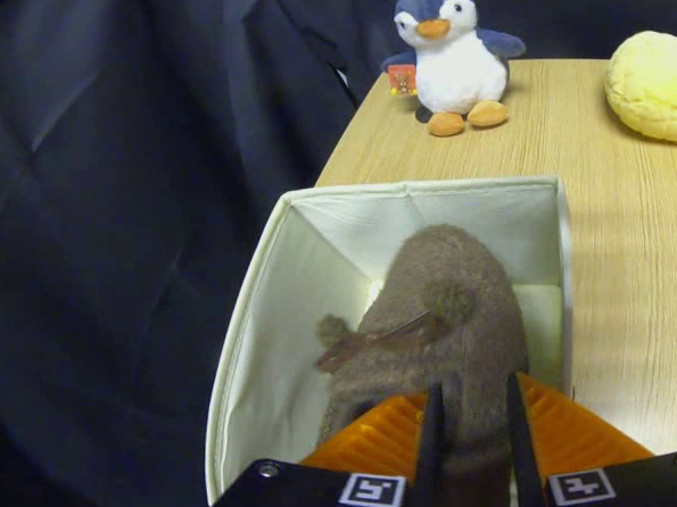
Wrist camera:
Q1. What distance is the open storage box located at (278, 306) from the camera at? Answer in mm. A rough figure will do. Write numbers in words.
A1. two hundred sixty-six millimetres

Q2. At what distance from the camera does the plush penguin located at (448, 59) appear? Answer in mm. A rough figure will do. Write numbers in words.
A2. three hundred eighty-seven millimetres

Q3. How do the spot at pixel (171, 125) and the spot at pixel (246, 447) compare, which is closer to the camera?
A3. the spot at pixel (246, 447)

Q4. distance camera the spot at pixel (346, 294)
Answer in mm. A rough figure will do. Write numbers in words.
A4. three hundred twenty-nine millimetres

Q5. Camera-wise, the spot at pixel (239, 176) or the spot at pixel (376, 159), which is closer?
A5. the spot at pixel (376, 159)

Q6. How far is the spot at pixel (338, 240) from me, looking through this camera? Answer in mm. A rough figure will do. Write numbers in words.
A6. three hundred four millimetres

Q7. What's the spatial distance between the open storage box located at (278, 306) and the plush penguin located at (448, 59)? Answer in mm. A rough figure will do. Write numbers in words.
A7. three hundred seventy-four millimetres

